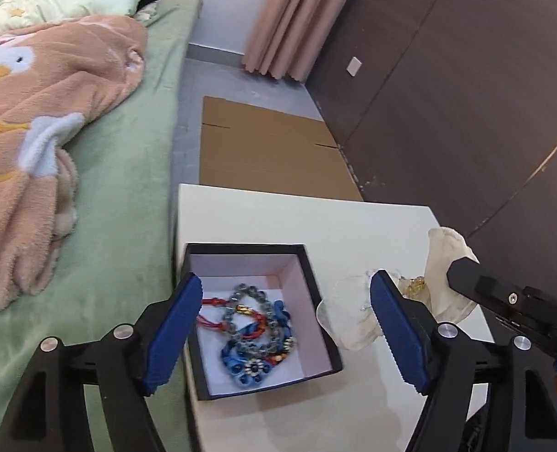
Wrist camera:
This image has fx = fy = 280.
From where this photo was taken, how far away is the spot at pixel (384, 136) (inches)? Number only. 42.6
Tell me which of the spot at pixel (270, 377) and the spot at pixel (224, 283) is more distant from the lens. spot at pixel (224, 283)
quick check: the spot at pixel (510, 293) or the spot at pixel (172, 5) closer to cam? spot at pixel (510, 293)
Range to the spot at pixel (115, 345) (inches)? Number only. 2.7
